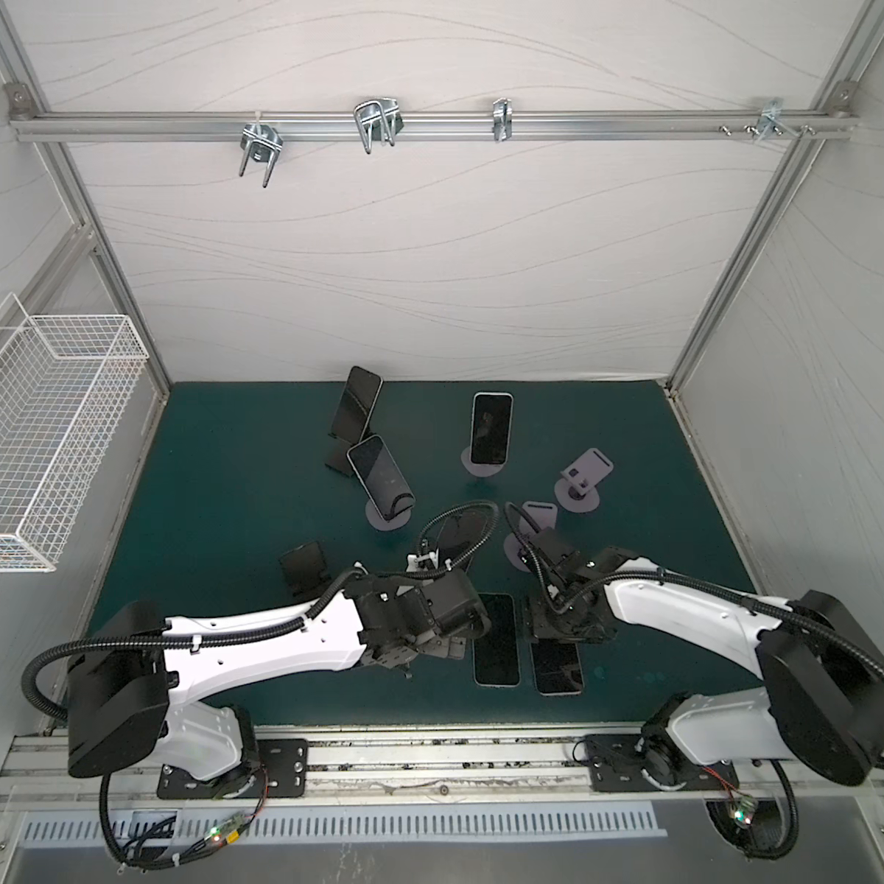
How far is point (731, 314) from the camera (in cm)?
109.4
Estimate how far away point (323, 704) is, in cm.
82.3
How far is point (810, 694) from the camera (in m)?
0.432
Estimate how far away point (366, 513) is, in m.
1.023
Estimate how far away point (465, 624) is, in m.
0.602
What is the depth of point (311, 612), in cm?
50.0
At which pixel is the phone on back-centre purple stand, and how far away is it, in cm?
(371, 458), 94.9 cm
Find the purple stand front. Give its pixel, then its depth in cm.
(577, 490), 99.6 cm
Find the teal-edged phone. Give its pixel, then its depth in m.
(495, 665), 0.873 m
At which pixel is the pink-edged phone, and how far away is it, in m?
(450, 533), 0.990 m
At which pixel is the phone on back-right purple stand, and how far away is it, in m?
(491, 432), 1.024 m
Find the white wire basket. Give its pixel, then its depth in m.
(13, 418), 0.743 m
